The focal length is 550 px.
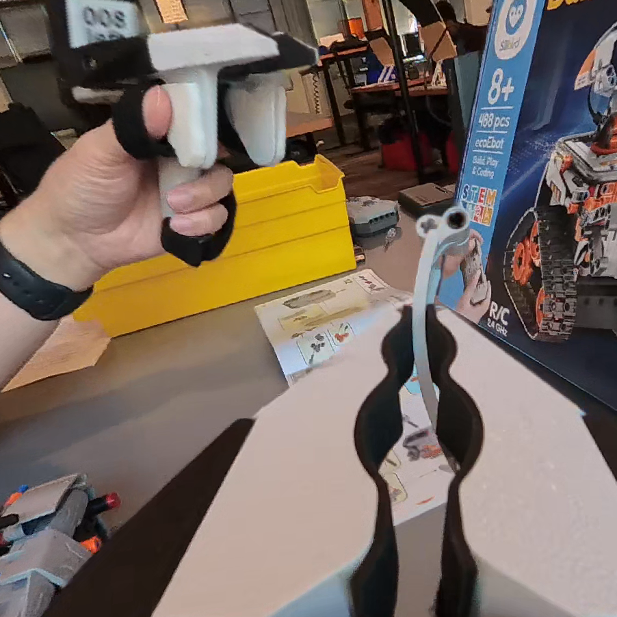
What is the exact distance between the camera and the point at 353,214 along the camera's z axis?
2.349 ft

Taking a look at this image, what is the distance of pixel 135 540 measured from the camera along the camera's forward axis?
3.08 inches

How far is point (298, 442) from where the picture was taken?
91mm

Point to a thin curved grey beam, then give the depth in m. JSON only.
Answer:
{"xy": [426, 271], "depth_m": 0.136}

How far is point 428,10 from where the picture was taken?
3422 millimetres

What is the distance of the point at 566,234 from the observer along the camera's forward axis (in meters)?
0.281

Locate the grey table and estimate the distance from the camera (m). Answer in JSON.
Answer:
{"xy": [140, 406], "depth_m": 0.456}

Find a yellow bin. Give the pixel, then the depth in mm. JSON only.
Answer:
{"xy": [268, 243], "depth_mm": 598}

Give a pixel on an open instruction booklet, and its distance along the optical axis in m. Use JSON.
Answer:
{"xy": [325, 321], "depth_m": 0.484}

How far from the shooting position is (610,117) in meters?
0.256

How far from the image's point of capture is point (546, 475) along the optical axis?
0.075 m
